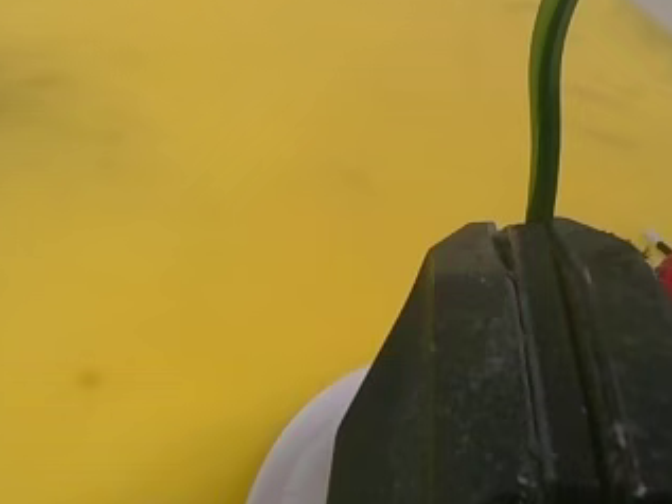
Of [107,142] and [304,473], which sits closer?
[304,473]

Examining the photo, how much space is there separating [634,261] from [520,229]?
13 millimetres

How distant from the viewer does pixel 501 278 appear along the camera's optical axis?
7.5cm

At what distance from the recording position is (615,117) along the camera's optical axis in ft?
1.20

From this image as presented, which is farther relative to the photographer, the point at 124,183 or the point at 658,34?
the point at 658,34

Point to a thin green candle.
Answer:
(545, 66)

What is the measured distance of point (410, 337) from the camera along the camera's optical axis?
0.07 meters

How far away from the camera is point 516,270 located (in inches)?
3.01

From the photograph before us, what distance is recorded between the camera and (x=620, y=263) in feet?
0.24

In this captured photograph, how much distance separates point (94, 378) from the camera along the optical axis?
193 mm

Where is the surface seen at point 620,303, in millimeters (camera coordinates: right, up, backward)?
(24, -4, -69)

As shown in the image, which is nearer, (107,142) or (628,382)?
(628,382)

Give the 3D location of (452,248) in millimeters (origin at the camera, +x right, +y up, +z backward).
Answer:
(12, 0, -82)

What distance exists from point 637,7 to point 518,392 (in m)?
0.47

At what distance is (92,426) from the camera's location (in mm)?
184

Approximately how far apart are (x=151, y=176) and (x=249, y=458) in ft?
0.31

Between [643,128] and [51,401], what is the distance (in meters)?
0.28

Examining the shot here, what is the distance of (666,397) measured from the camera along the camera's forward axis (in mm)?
61
